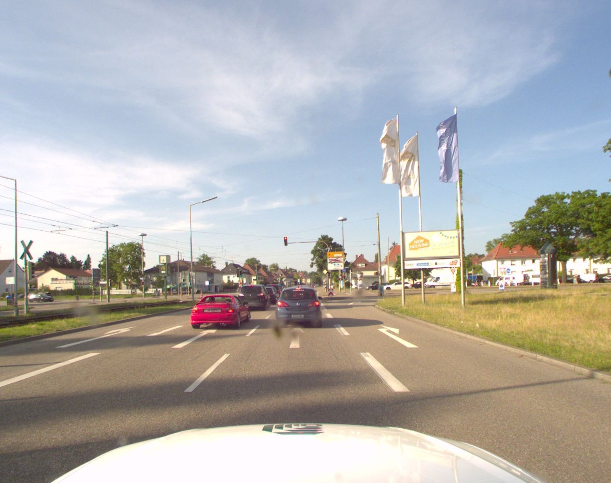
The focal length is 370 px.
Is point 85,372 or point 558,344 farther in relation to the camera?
point 558,344

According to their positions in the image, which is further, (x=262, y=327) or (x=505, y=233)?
(x=505, y=233)

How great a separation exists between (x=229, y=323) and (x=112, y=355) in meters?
4.83

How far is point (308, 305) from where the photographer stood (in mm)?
12787

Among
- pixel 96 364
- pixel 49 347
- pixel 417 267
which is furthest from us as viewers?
pixel 417 267

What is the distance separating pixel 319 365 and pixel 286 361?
85cm

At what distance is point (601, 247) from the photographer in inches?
1686

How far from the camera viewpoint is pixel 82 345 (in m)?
9.23

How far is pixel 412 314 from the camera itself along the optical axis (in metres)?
16.6

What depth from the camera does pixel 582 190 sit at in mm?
55854

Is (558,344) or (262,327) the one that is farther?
(262,327)

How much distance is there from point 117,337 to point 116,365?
4.60 meters

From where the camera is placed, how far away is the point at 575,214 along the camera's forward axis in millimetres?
55307

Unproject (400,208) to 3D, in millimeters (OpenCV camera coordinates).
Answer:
(5420, -1818, 21776)

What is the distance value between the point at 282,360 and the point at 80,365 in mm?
3930

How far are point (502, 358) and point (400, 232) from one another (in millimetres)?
14513

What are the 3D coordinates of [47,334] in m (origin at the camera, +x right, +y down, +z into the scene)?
(-8.01, 2.81, 10.68)

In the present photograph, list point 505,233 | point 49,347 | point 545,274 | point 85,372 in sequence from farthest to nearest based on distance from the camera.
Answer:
point 505,233
point 545,274
point 49,347
point 85,372

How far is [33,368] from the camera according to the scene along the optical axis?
6427 millimetres

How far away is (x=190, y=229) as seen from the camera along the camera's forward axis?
30.8 m

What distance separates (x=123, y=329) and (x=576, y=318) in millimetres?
16440

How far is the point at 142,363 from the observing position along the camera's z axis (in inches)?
269

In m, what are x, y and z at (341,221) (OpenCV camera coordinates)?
(5.77, -3.22, 62.41)
